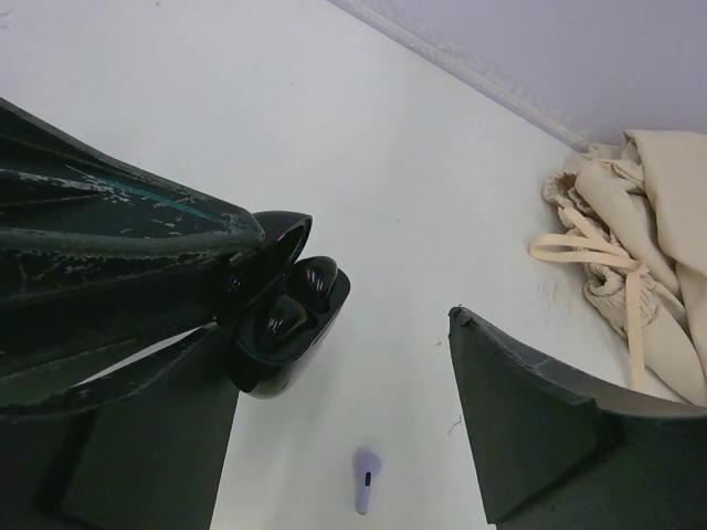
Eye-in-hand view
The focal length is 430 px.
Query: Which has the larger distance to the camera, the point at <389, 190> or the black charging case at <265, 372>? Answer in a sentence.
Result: The point at <389, 190> is further.
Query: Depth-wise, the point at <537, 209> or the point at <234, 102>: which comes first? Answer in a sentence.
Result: That would be the point at <234, 102>.
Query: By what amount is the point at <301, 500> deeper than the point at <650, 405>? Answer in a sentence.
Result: That's about 6.8 inches.
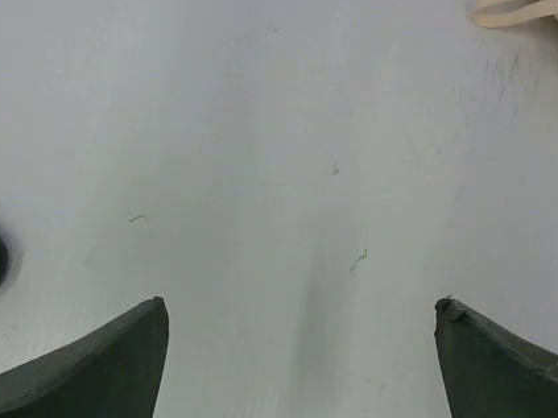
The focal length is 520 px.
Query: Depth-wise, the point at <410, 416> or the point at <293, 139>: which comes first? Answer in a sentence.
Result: That would be the point at <410, 416>.
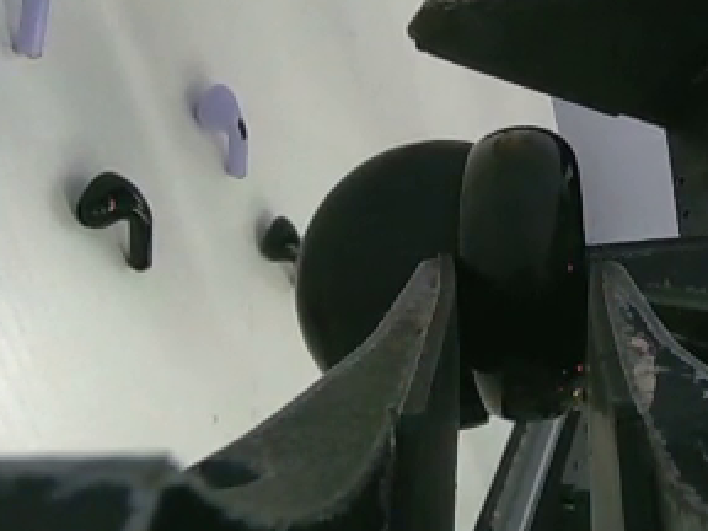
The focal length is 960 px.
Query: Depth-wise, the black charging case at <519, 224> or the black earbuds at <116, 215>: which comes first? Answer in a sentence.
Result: That would be the black charging case.
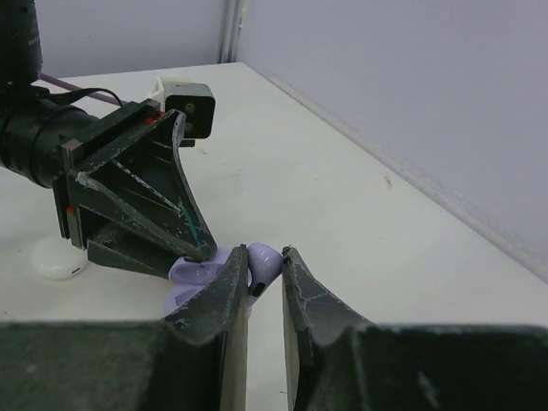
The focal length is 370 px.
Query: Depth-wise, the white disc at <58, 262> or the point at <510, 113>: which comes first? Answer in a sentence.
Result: That would be the white disc at <58, 262>.
